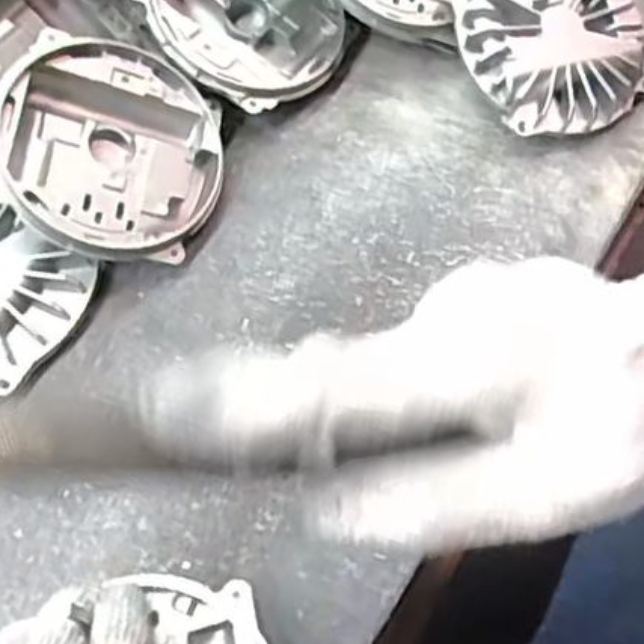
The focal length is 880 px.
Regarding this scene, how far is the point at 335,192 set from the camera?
46.1cm

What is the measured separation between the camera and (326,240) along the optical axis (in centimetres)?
45.0

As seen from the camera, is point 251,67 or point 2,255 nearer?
point 2,255

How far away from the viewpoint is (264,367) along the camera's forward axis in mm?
247

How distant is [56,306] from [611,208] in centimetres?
27.9

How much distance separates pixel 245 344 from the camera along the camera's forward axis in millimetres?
427

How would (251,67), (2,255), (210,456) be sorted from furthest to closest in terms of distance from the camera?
(251,67)
(2,255)
(210,456)

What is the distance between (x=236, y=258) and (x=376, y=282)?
0.236ft

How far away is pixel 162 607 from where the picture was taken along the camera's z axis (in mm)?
360

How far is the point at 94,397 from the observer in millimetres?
425

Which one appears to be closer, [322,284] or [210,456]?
[210,456]

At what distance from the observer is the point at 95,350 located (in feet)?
1.41

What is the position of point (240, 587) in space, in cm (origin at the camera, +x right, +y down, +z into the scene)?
(-3.0, 10.0, 36.2)

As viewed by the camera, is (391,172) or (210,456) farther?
(391,172)

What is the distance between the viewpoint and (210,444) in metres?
0.24

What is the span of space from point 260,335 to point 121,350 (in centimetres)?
6.5

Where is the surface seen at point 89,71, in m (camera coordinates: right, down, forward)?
(-0.113, -0.124, 0.435)

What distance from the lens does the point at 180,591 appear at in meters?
0.36

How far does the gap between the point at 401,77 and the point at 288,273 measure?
0.457 feet

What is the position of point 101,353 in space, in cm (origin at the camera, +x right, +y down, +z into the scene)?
(-10.1, 1.3, 43.0)

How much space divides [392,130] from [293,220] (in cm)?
7.8

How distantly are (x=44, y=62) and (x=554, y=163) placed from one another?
262 mm

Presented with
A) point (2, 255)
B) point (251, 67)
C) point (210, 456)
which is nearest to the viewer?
point (210, 456)
